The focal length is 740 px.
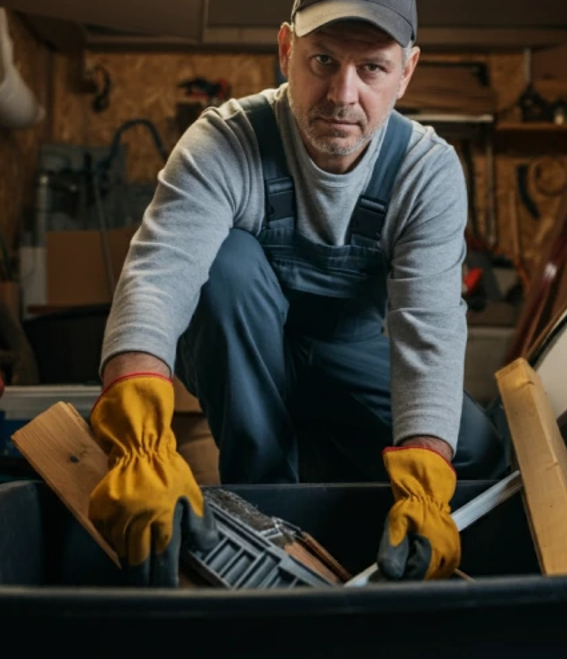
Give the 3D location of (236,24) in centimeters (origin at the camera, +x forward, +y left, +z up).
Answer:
(351, 22, 145)

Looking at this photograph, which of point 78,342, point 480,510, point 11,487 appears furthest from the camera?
point 78,342

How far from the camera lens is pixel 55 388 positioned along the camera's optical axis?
6.57 ft

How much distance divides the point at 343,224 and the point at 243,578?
588mm

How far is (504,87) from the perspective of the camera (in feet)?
12.3

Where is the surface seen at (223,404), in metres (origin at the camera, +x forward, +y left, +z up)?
(1.14, 0.09, -0.12)

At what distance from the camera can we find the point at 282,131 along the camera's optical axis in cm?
114

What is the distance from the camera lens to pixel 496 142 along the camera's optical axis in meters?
3.71

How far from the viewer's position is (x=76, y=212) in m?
3.25

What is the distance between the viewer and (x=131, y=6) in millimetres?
2430

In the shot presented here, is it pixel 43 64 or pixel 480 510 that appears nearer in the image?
pixel 480 510

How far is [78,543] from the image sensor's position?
0.84 m

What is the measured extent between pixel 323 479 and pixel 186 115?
262 cm

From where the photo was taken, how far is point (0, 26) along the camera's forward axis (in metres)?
2.58

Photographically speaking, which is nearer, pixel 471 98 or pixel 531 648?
pixel 531 648

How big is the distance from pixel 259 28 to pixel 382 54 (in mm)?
2762

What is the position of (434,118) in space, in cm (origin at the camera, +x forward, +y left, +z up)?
(349, -71, 100)

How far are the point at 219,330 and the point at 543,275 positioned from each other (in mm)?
1868

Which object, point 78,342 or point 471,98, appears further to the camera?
point 471,98

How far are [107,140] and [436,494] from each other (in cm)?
318

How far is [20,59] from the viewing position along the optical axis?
3.09 metres

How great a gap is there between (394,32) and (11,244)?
250cm

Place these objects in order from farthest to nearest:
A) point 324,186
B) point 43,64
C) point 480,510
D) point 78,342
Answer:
point 43,64, point 78,342, point 324,186, point 480,510
